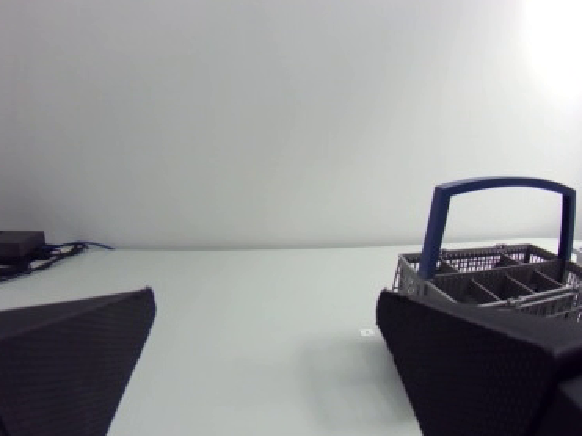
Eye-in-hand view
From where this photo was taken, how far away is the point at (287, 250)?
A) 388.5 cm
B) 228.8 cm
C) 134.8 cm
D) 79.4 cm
D
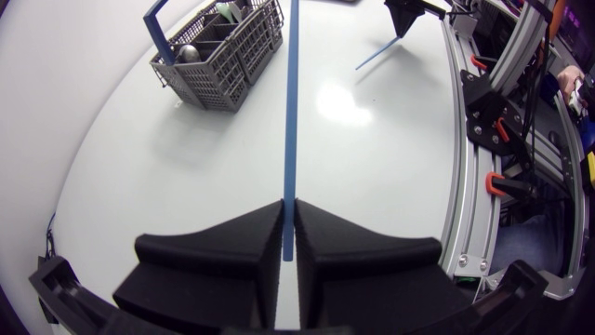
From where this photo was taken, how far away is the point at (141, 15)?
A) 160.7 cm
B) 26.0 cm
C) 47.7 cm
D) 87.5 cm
C
